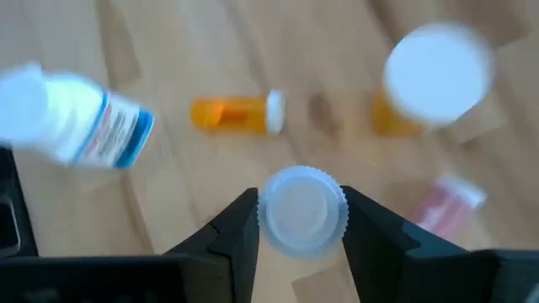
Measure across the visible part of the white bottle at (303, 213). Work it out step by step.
Real size ≈ 3.1 cm
Edge pixels: (303, 166), (303, 257)
Size in pixels = 257 - 166 = 91 px
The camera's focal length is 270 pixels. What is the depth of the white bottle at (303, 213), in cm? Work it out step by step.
Depth = focal length · real size / size in pixels = 270 · 3.1 / 91 = 9.2 cm
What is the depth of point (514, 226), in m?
0.169
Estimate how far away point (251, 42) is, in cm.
20.8
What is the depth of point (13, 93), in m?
0.137
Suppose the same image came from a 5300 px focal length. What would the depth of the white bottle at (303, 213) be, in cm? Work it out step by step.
Depth = focal length · real size / size in pixels = 5300 · 3.1 / 91 = 180.5 cm
